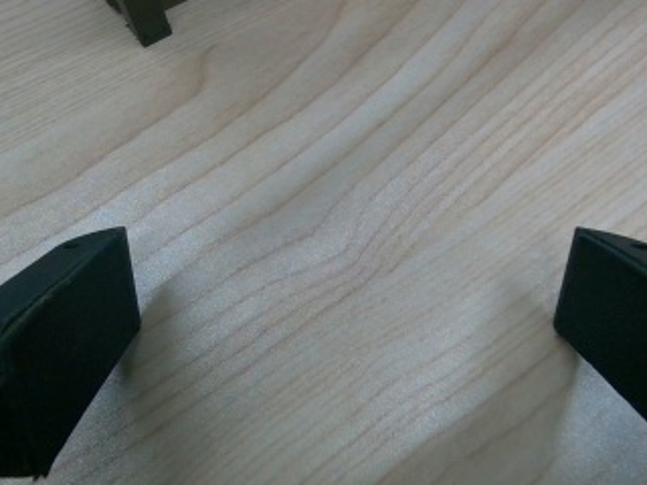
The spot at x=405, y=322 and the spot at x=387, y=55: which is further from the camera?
the spot at x=387, y=55
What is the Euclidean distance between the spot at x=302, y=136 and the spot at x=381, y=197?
27 mm
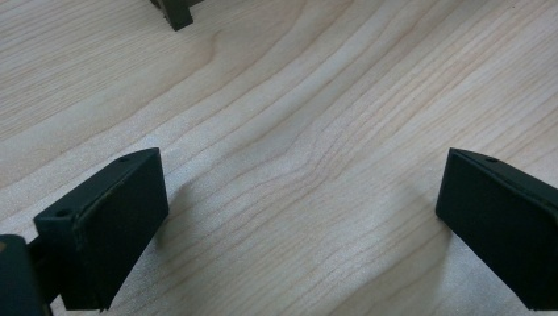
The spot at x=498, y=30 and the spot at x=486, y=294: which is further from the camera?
the spot at x=498, y=30
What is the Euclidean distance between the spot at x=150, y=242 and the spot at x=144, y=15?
112 mm
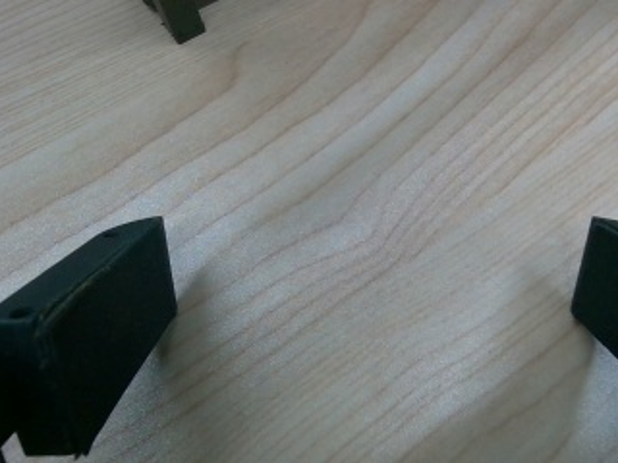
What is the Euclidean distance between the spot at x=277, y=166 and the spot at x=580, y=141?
84 mm
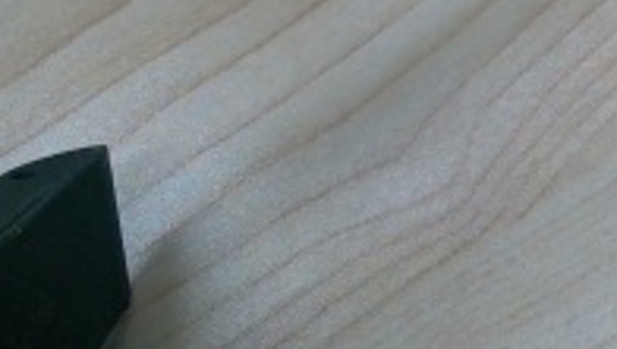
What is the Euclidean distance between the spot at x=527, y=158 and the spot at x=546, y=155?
3 mm
